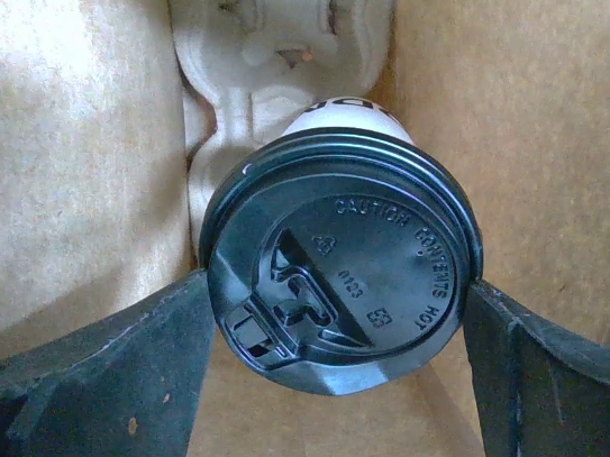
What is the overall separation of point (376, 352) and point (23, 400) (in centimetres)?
9.7

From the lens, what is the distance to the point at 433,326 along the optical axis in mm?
139

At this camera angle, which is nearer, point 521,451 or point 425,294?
point 521,451

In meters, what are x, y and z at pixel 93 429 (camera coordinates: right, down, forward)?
(-0.035, 0.033, 0.084)

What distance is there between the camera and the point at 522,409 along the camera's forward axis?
8.6 cm

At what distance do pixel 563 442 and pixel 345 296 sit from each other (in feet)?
0.254

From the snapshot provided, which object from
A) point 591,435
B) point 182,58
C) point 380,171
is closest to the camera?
point 591,435

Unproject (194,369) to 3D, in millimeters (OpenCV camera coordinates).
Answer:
(-28, 37, 130)

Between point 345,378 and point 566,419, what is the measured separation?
3.47 inches

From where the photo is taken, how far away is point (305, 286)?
140 mm

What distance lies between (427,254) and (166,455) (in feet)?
0.265

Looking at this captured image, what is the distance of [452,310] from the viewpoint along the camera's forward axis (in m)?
0.136

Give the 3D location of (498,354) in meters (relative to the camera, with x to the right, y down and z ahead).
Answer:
(0.042, 0.027, 0.101)

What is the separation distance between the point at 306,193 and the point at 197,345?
0.049 meters

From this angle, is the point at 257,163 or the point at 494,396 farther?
the point at 257,163

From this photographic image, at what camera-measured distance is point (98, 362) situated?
0.085 m

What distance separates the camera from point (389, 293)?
137 mm

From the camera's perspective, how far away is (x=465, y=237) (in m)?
0.133

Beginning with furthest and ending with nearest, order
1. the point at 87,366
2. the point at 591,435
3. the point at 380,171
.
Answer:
the point at 380,171 > the point at 87,366 > the point at 591,435

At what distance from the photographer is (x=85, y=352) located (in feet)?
0.290

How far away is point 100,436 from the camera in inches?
3.40

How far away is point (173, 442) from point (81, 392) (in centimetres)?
4.4

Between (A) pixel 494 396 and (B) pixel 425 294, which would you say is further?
(B) pixel 425 294
